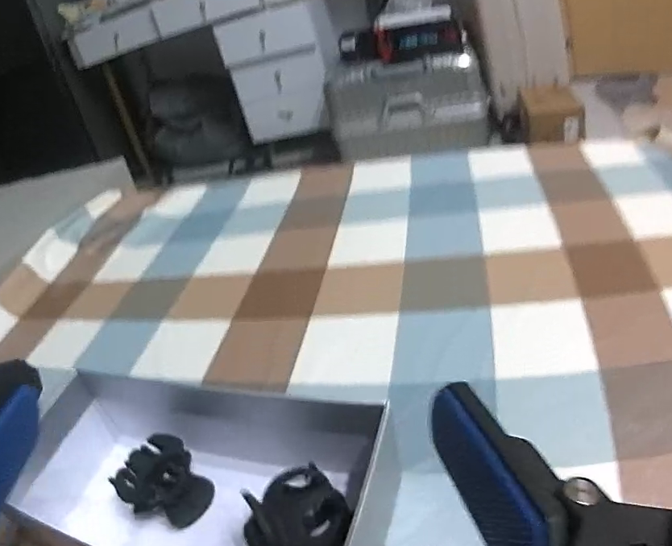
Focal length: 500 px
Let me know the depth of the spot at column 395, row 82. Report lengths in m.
Approximately 1.333 meters
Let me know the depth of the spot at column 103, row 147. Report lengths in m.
Approximately 1.890 meters
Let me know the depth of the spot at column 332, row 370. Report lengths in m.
Approximately 0.311 meters
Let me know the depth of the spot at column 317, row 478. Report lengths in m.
Approximately 0.215 meters
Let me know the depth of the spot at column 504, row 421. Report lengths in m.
Approximately 0.250 meters
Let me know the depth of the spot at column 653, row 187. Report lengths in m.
Approximately 0.387 meters
